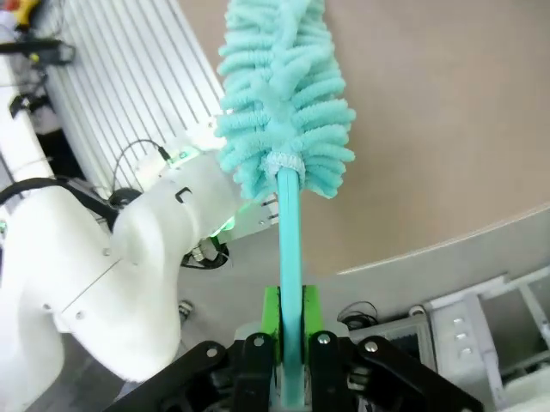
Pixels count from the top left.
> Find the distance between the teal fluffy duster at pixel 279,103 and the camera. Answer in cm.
I'd say 13.3 cm.
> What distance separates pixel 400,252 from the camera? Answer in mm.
Maybe 412 mm.
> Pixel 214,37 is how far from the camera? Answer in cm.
Estimated at 37.0 cm.
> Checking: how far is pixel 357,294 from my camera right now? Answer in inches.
Looks like 56.2 in.
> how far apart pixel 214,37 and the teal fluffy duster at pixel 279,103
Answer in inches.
Approximately 12.3 in.
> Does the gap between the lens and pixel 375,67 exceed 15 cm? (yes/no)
Yes.
